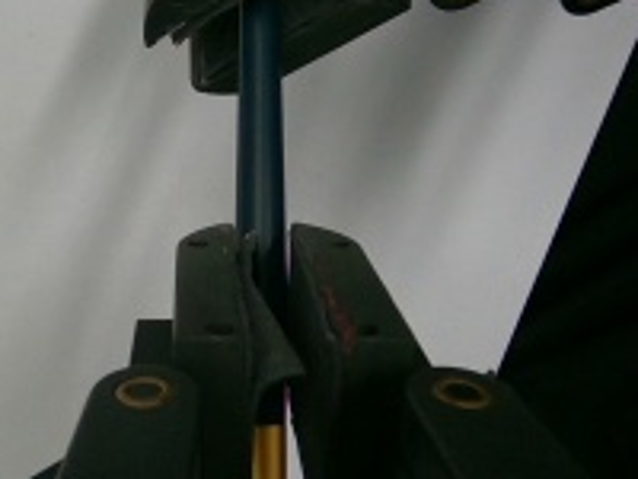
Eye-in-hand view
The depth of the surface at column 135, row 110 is 17 cm.
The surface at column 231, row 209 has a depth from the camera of 18 cm.
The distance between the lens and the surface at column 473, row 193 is 19 cm.
